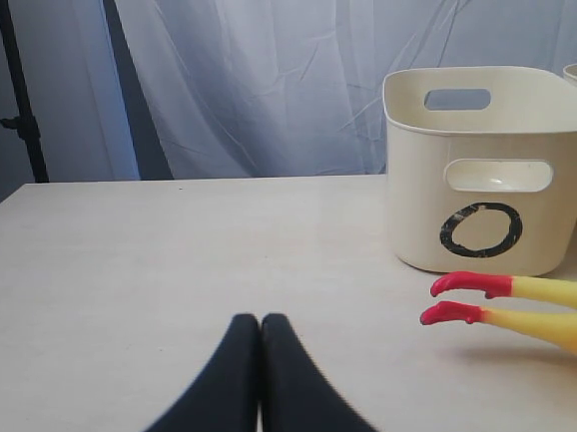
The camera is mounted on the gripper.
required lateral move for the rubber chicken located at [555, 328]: right
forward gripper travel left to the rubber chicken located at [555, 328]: 0.198 m
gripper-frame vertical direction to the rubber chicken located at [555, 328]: down
